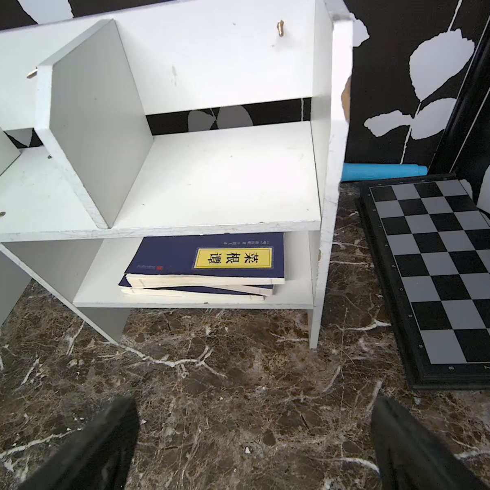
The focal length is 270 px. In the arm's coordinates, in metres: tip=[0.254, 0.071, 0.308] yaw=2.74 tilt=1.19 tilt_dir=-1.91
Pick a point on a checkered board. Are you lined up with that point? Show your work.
Checkered board: pixel (456, 263)
Where the gripper would land, going straight down: (289, 479)
Offset right in the image ≈ 0.272 m
Offset up in the image ≈ 0.238 m
Image right, in the arm's axes = (cos(yaw), sin(yaw)) = (cos(2.74), sin(2.74)) = (-0.920, 0.391)
Image up, in the arm's axes = (-sin(yaw), cos(yaw)) = (-0.391, -0.920)
Move = offset right × image right + offset up × image up = 0.272 × (-0.920, 0.391) + 0.238 × (-0.391, -0.920) = (-0.343, -0.113) m
Goal = tip + move = (0.254, 0.071) + (-0.343, -0.113) = (-0.089, -0.042) m
Length of the move = √((-0.343)² + (-0.113)²) = 0.361 m
Lined up (within 0.02 m)? 0.361 ≥ 0.02, so no
